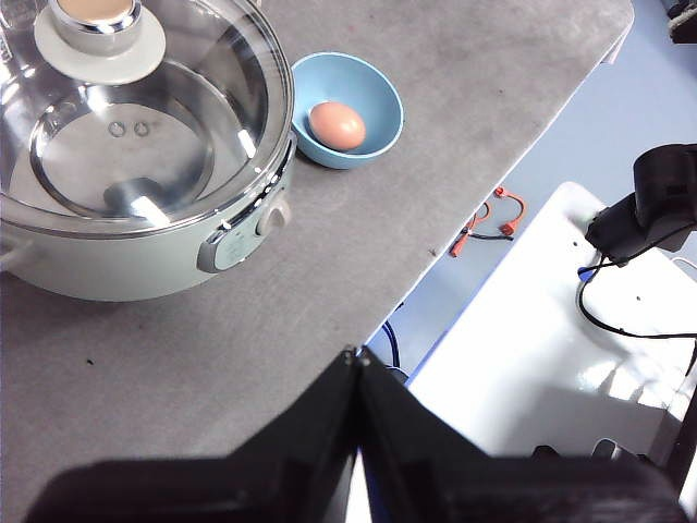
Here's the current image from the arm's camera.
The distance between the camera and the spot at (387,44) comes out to 58.9 cm.
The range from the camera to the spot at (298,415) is 9.2 cm.
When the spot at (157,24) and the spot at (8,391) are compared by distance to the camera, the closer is the spot at (157,24).
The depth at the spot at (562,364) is 49.8 cm.
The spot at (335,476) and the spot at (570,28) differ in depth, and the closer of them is the spot at (335,476).
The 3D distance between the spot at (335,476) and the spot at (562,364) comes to 46.0 cm.
